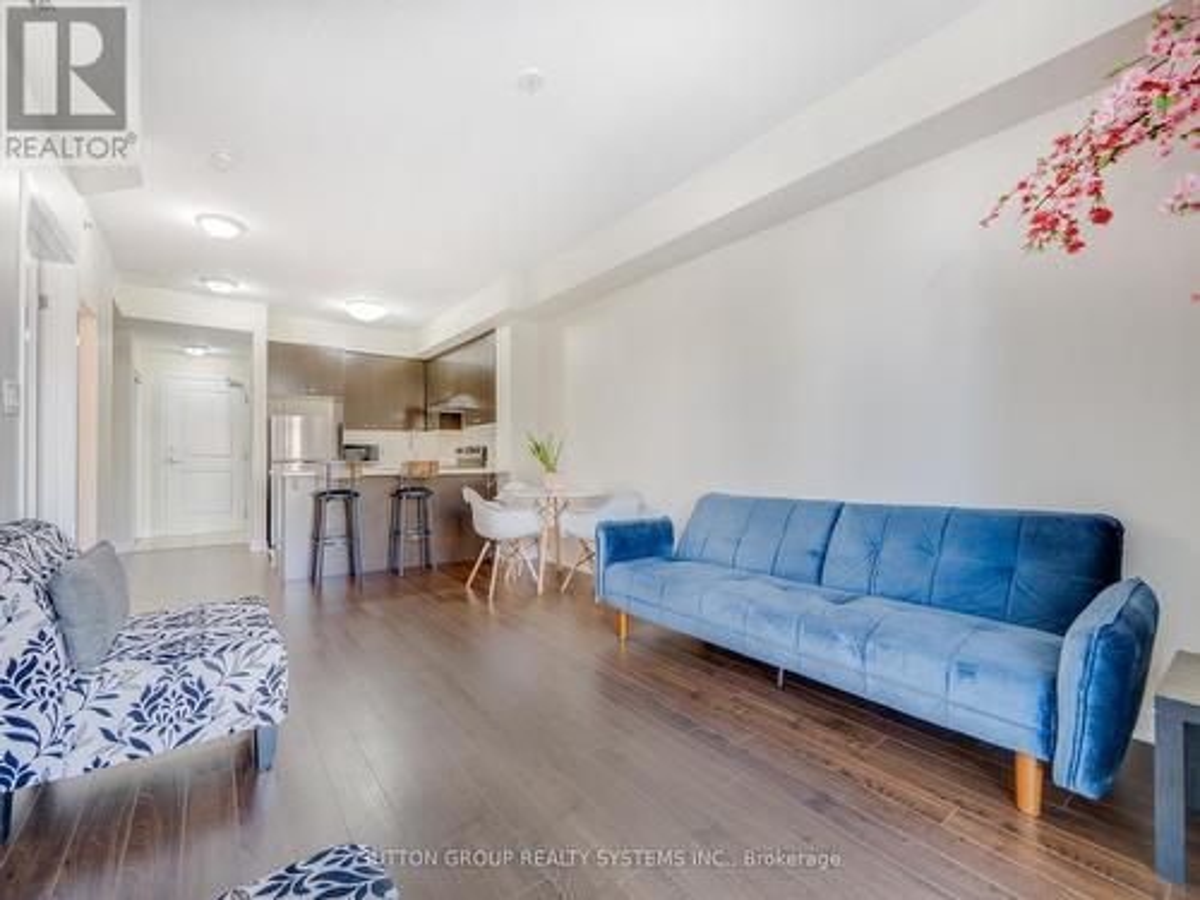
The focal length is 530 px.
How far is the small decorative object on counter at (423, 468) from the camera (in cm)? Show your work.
Endpoints: (402, 468), (439, 468)
True span ≈ 35.4 cm
Span in the image = 439 - 402 = 37 px
Distance = focal length · true span / span in the image = 530 · 35.4 / 37 = 507.1 cm
